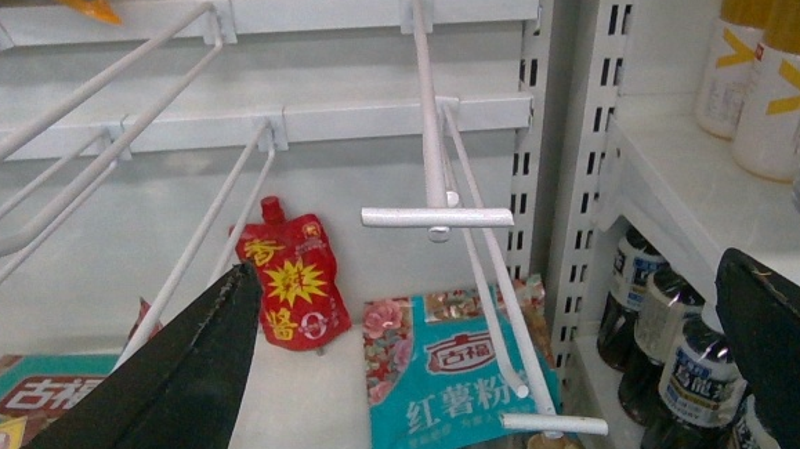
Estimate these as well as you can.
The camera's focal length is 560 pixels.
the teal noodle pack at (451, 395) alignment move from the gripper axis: right: 1 centimeter, down: 36 centimeters
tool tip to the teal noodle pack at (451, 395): 44 centimeters
